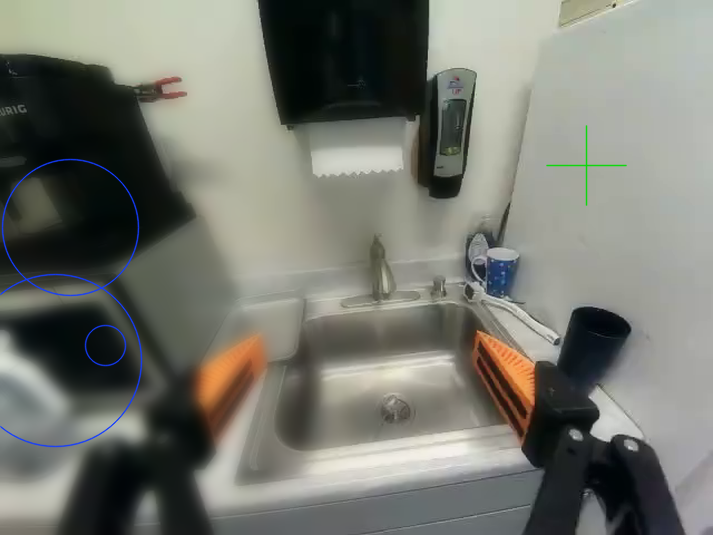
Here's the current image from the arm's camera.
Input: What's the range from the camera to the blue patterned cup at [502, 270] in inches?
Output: 29.9 inches
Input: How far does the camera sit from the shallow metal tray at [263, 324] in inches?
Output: 31.4 inches
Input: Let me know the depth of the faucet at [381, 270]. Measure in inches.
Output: 30.9 inches
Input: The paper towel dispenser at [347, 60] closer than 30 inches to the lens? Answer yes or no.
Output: yes
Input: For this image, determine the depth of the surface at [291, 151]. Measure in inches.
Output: 28.2 inches
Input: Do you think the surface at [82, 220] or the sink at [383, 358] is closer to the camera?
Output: the surface at [82, 220]
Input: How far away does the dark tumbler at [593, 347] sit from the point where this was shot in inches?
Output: 18.1 inches
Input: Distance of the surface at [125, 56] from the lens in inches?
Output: 22.6 inches
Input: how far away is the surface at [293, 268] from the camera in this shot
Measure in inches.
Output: 35.2 inches
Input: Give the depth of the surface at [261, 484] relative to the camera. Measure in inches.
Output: 17.1 inches
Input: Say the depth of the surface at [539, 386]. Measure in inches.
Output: 4.7 inches
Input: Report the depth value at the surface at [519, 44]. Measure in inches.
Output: 25.0 inches
